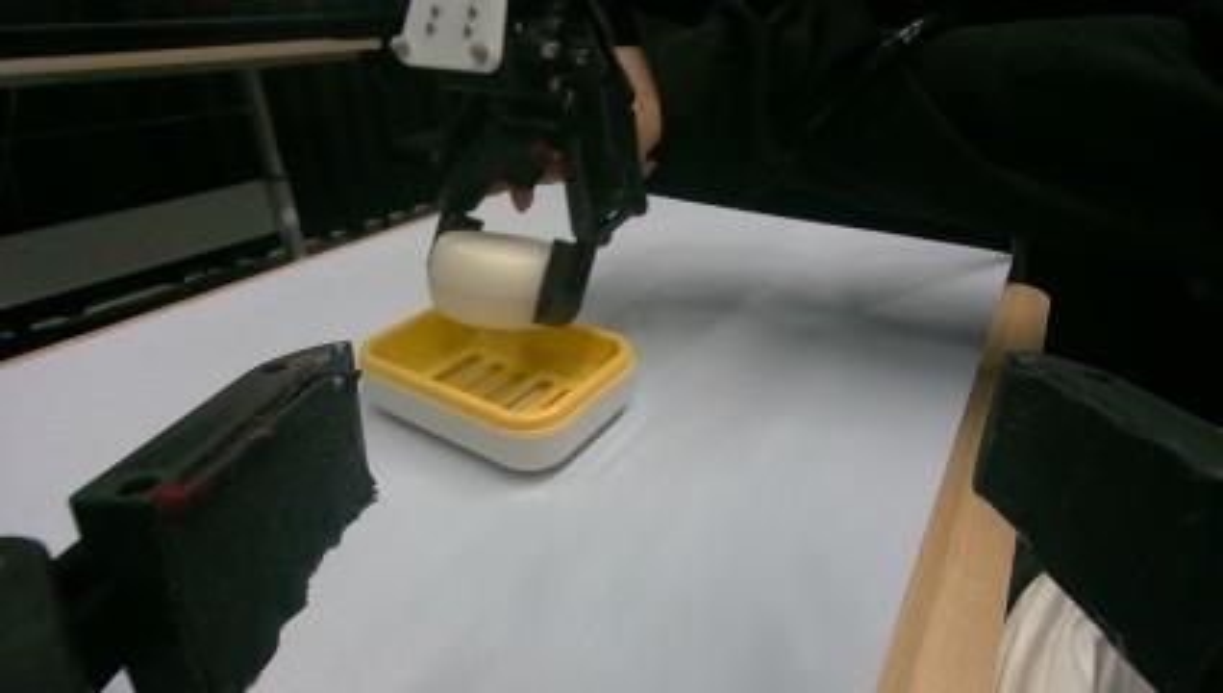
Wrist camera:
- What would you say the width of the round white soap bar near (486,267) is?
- ~5.5 centimetres
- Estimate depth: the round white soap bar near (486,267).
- ~28.2 centimetres
